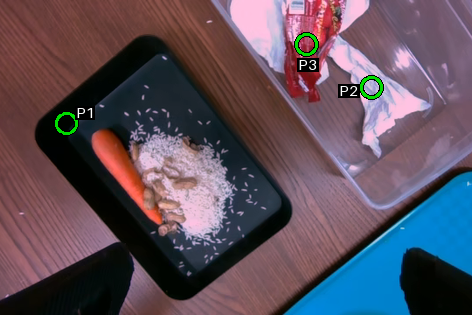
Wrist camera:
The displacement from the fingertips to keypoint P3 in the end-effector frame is 43 millimetres right, 48 millimetres up and 269 millimetres forward.
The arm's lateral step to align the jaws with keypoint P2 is 123 millimetres right.
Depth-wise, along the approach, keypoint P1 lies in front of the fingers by 264 millimetres.
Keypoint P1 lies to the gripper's left.
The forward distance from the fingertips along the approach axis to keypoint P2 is 268 millimetres.
